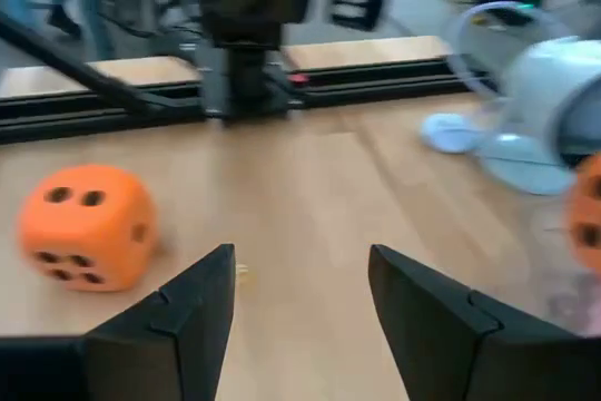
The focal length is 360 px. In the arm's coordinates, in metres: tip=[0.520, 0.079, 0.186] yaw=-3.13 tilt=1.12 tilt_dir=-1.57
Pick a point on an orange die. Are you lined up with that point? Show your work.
Orange die: pixel (88, 215)
Going straight down, the gripper lands: below the picture
Gap right in the picture ≈ -0.145 m
Gap up in the picture ≈ 0.112 m
Picture right, in the arm's axes = (cos(yaw), sin(yaw)) = (cos(-3.13), sin(-3.13)) = (-1.000, -0.012)
Picture up, in the arm's axes = (-sin(yaw), cos(yaw)) = (0.012, -1.000)
Move = gap right × picture right + gap up × picture up = -0.145 × (-1.000, -0.012) + 0.112 × (0.012, -1.000) = (0.146, -0.110) m
Goal = tip + move = (0.520, 0.079) + (0.146, -0.110) = (0.666, -0.031) m
Distance to move = √(0.146² + (-0.110)²) = 0.183 m
Lined up (within 0.02 m)? 0.183 ≥ 0.02, so no
